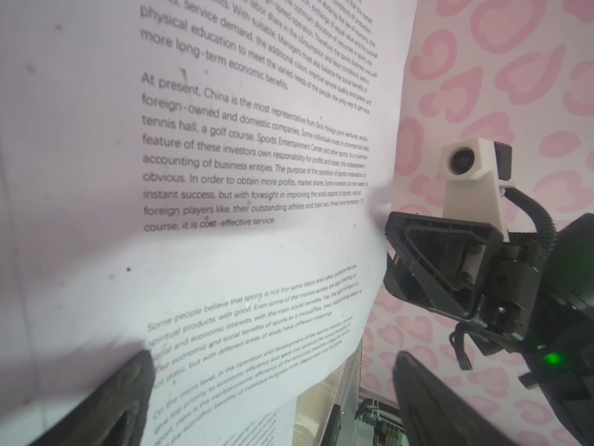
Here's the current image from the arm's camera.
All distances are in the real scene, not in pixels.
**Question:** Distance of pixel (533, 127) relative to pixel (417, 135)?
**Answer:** 141 mm

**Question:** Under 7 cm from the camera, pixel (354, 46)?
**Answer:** No

